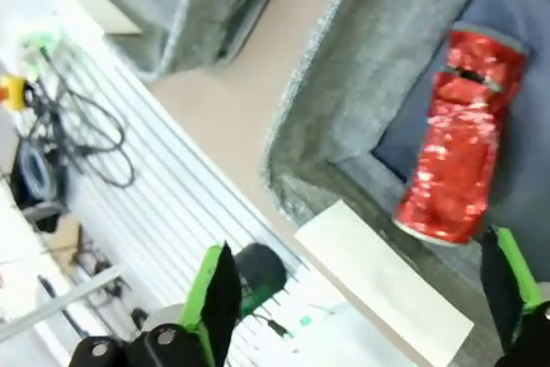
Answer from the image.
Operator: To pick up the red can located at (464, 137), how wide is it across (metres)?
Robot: Around 0.045 metres
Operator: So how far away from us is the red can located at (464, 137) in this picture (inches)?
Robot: Around 9.9 inches
